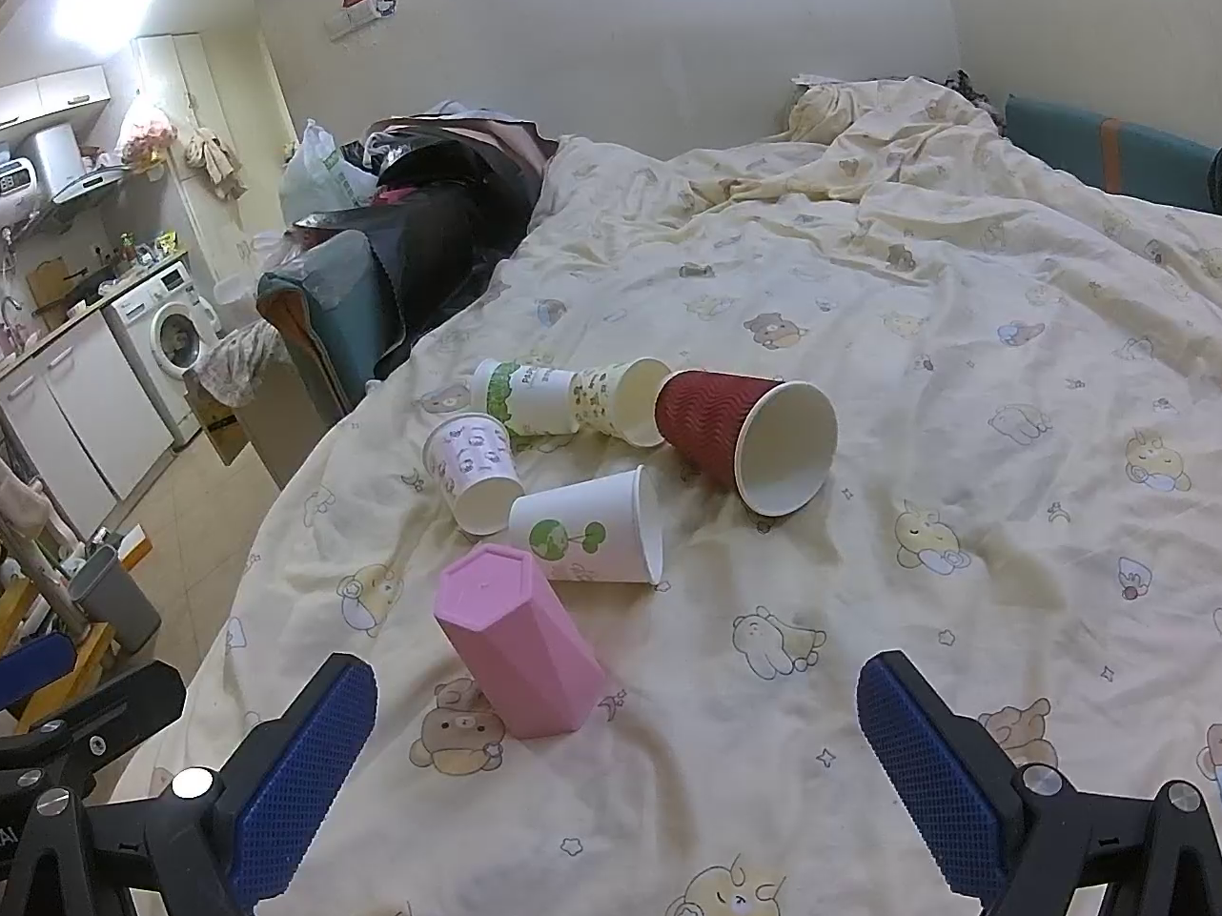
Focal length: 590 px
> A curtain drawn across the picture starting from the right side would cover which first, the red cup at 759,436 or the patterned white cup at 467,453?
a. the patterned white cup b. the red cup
b
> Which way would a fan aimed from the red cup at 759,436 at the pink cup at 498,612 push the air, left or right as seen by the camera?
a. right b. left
b
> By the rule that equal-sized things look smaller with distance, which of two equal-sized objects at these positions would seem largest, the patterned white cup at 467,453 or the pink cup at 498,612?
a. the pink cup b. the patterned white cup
a
